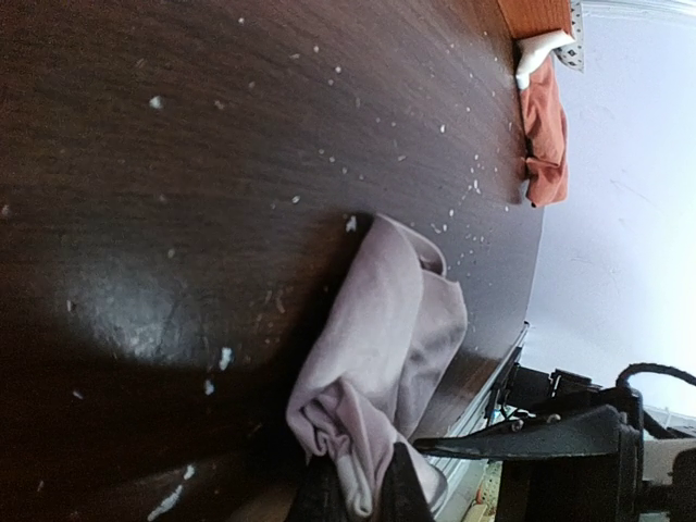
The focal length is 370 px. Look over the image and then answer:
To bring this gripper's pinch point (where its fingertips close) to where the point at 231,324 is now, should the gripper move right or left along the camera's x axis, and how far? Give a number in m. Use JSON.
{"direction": "left", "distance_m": 0.027}

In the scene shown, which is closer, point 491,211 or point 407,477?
point 407,477

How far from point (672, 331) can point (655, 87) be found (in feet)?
1.598

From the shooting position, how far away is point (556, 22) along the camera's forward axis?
0.193 m

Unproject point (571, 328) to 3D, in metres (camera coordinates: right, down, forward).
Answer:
(0.438, 0.118, 0.660)

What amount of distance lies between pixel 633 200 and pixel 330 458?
748 millimetres

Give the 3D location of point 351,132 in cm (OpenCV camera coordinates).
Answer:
(-0.2, -3.7, 9.3)

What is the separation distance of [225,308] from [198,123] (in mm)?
36

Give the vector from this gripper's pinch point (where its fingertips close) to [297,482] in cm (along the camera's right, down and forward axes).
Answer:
(-2.1, 1.5, 1.0)

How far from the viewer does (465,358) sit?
0.257 meters

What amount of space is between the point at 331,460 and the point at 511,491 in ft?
0.407

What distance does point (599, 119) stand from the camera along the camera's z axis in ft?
1.890

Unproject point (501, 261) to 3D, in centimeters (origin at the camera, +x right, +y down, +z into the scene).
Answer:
(12.7, -0.9, 30.6)

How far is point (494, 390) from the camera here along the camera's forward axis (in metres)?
0.425

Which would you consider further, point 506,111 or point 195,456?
point 506,111

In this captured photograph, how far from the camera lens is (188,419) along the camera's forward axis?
0.066 m

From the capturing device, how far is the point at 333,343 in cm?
9.0

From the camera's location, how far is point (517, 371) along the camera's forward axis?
0.497 m

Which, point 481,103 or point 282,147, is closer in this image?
point 282,147

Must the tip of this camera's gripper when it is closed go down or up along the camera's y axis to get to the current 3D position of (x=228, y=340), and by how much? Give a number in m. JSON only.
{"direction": "up", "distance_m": 0.038}

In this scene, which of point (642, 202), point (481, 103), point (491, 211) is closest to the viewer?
point (481, 103)

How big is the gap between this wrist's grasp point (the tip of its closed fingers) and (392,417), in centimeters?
1.9

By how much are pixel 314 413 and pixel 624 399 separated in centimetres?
14.2

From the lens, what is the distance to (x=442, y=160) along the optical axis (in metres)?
0.149

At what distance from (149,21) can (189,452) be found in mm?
83

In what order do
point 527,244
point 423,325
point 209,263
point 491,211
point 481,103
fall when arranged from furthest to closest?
1. point 527,244
2. point 491,211
3. point 481,103
4. point 423,325
5. point 209,263

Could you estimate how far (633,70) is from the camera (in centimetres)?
51.3
